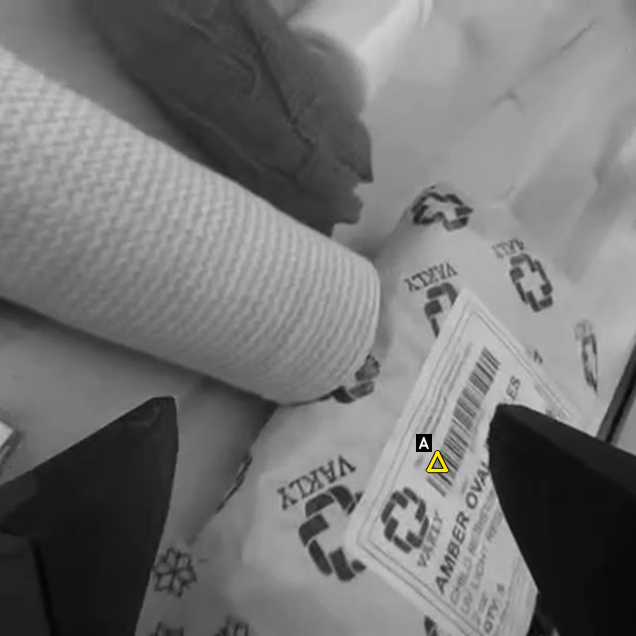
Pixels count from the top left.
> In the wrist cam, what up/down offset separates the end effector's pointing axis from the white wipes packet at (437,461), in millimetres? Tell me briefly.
You need 52 mm down.
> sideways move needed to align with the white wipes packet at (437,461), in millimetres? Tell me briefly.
Just about 41 mm right.
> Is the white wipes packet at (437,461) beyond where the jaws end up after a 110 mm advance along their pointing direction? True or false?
false
